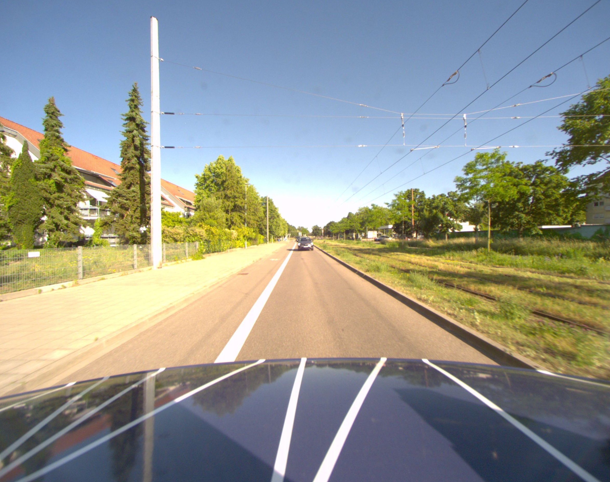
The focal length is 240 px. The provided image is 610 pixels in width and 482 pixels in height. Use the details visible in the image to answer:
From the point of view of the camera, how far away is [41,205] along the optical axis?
14.3m

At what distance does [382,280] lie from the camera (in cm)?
816

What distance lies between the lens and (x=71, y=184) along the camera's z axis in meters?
16.0

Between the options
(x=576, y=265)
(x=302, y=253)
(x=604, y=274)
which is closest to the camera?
(x=604, y=274)

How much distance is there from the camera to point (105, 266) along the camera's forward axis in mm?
8644

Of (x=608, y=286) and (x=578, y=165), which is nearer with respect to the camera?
(x=608, y=286)

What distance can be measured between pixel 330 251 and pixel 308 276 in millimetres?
13460

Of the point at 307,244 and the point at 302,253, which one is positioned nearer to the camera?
the point at 302,253

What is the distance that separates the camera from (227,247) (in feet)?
77.8

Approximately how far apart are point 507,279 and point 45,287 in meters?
14.9

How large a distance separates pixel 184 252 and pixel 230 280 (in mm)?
7693

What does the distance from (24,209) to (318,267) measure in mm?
17310

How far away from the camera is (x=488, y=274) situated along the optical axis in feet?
29.1

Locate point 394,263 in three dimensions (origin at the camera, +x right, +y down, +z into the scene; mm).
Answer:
(5030, 1263, 13294)

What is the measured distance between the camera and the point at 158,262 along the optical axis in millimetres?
11329

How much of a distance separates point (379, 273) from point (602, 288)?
20.2ft

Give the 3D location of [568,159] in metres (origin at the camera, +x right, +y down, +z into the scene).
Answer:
(18.24, -5.63, 16.38)

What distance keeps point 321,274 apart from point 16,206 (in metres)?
17.7

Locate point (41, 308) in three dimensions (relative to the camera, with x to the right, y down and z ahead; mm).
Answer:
(-6193, 1578, 5534)

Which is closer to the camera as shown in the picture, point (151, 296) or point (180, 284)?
point (151, 296)

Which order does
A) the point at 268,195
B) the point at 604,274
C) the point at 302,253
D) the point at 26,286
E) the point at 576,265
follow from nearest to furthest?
the point at 26,286, the point at 604,274, the point at 576,265, the point at 302,253, the point at 268,195

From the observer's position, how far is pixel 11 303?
570 centimetres

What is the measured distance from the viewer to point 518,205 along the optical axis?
25.8 metres
